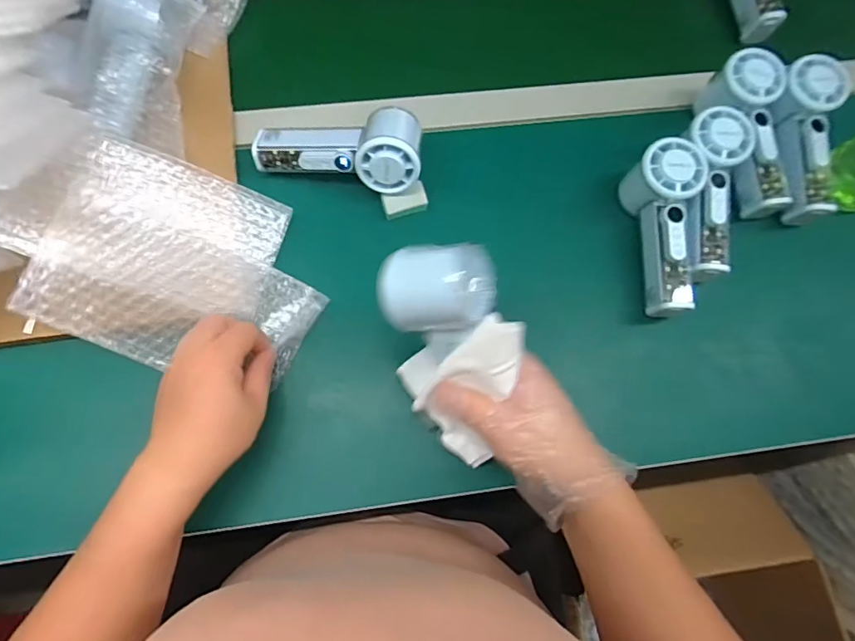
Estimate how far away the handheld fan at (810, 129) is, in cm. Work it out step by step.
Opposite edges: (817, 53), (795, 225)
True span ≈ 16.7 cm
Span in the image = √((817 - 795)² + (225 - 53)²) = 173 px
Focal length ≈ 480 px
Distance from the camera = focal length × true span / span in the image = 480 × 16.7 / 173 = 46.3 cm
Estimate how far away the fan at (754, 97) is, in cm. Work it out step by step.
Opposite edges: (739, 49), (746, 219)
True span ≈ 16.6 cm
Span in the image = √((746 - 739)² + (219 - 49)²) = 170 px
Distance from the camera = focal length × true span / span in the image = 480 × 16.6 / 170 = 46.9 cm
